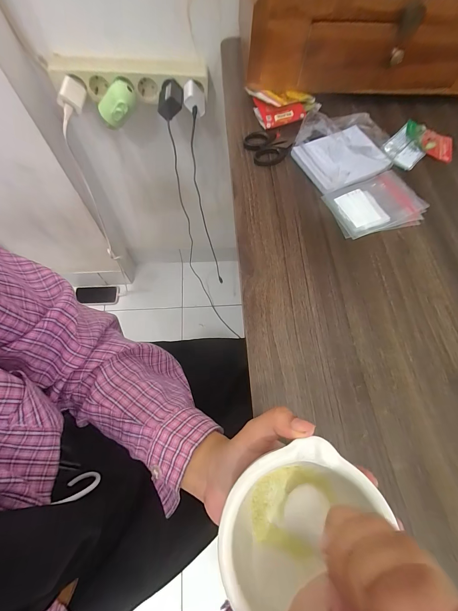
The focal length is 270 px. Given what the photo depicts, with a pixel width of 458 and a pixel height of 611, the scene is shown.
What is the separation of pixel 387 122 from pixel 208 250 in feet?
2.49

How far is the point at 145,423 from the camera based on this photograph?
22.6 cm

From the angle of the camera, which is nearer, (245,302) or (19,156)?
(245,302)

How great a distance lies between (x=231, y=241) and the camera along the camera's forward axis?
1.09m

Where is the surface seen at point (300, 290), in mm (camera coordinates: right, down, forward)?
(77, -16, 290)

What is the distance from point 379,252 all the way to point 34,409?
1.201ft

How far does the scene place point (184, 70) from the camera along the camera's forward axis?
51.4 cm

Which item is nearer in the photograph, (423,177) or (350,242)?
(350,242)

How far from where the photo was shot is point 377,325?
0.28 metres

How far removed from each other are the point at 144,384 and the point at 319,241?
0.24m

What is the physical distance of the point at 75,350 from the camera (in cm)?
24.6

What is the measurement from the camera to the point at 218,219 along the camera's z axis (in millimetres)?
990

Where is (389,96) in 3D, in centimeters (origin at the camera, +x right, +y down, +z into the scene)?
(25.1, -32.6, 41.7)

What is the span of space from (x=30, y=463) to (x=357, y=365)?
0.938 ft

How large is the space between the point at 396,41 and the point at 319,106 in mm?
111

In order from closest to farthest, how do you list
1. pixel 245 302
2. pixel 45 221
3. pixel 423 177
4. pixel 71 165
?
pixel 245 302, pixel 423 177, pixel 71 165, pixel 45 221

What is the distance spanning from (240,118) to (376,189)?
0.22 m

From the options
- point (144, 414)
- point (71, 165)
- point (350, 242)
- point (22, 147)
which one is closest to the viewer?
point (144, 414)

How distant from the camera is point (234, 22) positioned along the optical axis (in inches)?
19.44

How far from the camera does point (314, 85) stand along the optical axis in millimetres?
391

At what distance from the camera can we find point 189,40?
502 mm

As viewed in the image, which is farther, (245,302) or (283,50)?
(283,50)

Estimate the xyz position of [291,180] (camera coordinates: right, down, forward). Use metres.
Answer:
(0.082, -0.164, 0.350)
